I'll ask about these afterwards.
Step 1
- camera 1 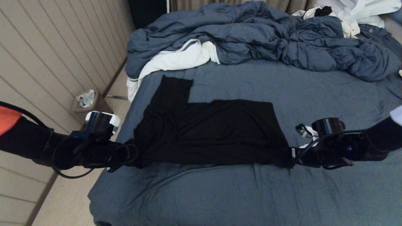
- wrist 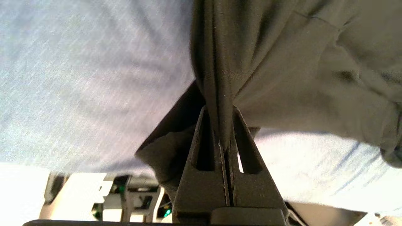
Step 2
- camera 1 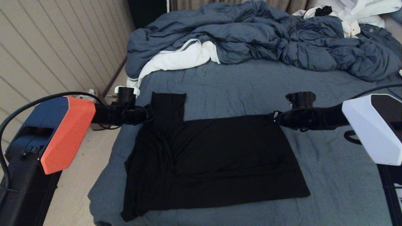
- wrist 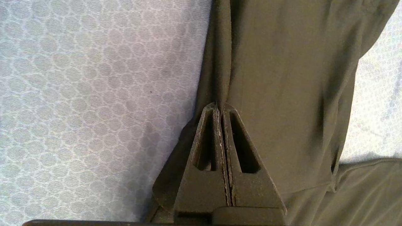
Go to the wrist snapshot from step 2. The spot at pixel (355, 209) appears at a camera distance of 23.3 cm.
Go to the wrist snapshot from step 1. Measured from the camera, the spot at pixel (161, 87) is 18.3 cm away.
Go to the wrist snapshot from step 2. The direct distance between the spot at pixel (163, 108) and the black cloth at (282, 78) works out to 10.3 cm.
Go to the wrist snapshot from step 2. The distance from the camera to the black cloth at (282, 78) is 16.9 cm.
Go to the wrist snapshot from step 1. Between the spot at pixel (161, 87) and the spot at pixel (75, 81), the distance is 6.9 cm.
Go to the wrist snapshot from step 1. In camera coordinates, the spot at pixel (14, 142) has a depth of 17.3 cm.
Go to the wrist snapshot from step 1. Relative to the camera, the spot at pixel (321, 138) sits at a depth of 32.6 cm.
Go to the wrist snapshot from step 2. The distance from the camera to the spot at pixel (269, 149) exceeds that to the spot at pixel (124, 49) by 5.2 cm.
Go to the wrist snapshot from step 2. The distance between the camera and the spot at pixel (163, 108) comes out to 13.1 cm.
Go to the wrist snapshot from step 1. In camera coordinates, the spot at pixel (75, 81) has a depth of 16.1 cm.
